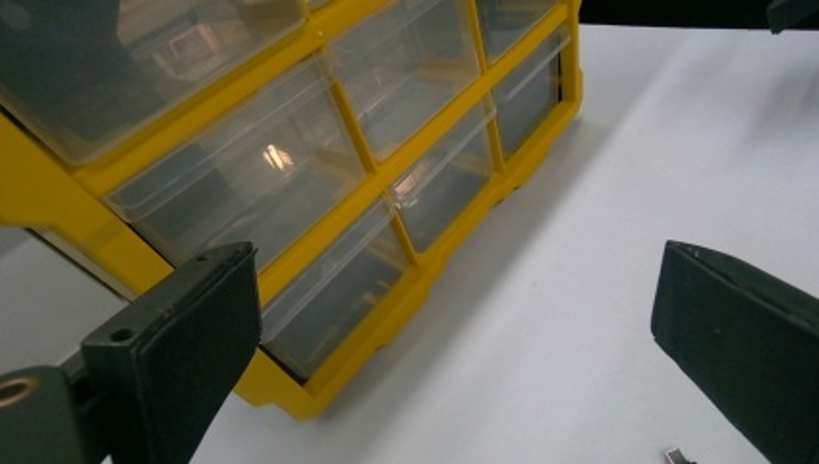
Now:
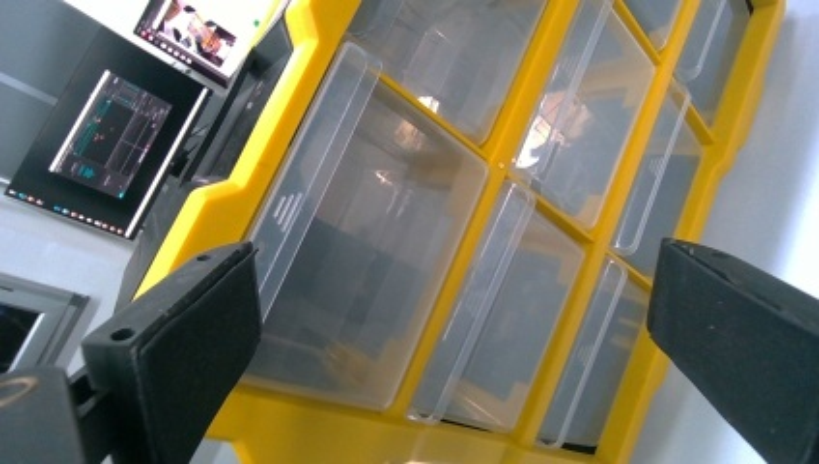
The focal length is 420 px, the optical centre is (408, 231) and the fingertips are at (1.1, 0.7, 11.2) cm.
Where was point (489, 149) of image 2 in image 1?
[314, 12]
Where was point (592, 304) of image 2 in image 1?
[351, 227]
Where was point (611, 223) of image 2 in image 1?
[399, 166]
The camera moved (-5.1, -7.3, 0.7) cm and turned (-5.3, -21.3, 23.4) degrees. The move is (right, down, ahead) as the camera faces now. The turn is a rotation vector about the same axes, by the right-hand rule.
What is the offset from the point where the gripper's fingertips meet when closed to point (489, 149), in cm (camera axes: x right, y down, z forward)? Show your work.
Match in image 1: (314, 12)
Lens distortion: small
With the camera's turn undone = (314, 12) rotated by (5.3, 21.3, -23.4) degrees = (380, -1)
Parallax in y = -1 − 149 = -150 px
Pixels from centre = -1 − 231 = -232 px
Depth = (focal length × move down − pixels from centre × move ahead) ÷ parallax = (420 × (-7.3) − (-232) × 0.7) ÷ (-150) = (-3066 − (-162.4)) ÷ (-150) = -2903.6 ÷ (-150) = 19.4 cm
Right of the camera = (x − centre x) × depth ÷ focal length = (489 − 408) × 19.4 ÷ 420 = 3.7 cm
Down from the camera = (y − centre y) × depth ÷ focal length = (149 − 231) × 19.4 ÷ 420 = -3.8 cm
From the fingertips = (right, down, depth) − fingertips = (3.7, -3.8, 19.4) − (1.1, 0.7, 11.2) = (2.6, -4.5, 8.2) cm
Would the fingertips close on that exact spot? no
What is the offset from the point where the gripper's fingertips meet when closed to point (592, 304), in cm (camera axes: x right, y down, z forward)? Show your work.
Match in image 1: (351, 227)
Lens distortion: small
With the camera's turn undone = (351, 227) rotated by (5.3, 21.3, -23.4) degrees = (500, 179)
Parallax in y = 179 − 304 = -125 px
Pixels from centre = 179 − 231 = -52 px
Depth = (focal length × move down − pixels from centre × move ahead) ÷ parallax = (420 × (-7.3) − (-52) × 0.7) ÷ (-125) = (-3066 − (-36.4)) ÷ (-125) = -3029.6 ÷ (-125) = 24.2 cm
Right of the camera = (x − centre x) × depth ÷ focal length = (592 − 408) × 24.2 ÷ 420 = 10.6 cm
Down from the camera = (y − centre y) × depth ÷ focal length = (304 − 231) × 24.2 ÷ 420 = 4.2 cm
From the fingertips = (right, down, depth) − fingertips = (10.6, 4.2, 24.2) − (1.1, 0.7, 11.2) = (9.5, 3.5, 13.0) cm
Would the fingertips close on that exact spot? no
